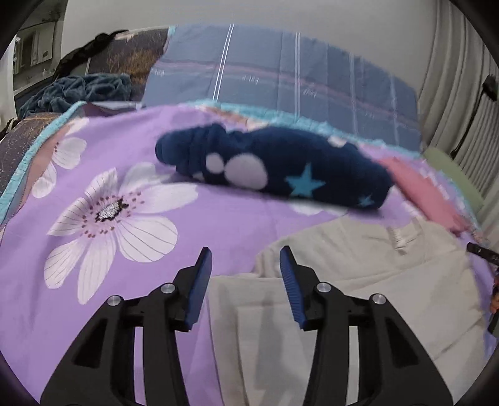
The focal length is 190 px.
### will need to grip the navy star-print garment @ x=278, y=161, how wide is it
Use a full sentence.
The navy star-print garment @ x=278, y=161 has a width of 9.3 centimeters.

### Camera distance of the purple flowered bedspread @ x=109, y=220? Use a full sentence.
The picture puts the purple flowered bedspread at a depth of 19.7 centimeters.

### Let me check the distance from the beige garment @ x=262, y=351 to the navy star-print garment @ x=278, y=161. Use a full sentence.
distance from the beige garment @ x=262, y=351 to the navy star-print garment @ x=278, y=161 is roughly 20.6 centimeters

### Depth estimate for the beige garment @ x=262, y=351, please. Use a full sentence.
The scene depth at the beige garment @ x=262, y=351 is 10.5 centimeters.

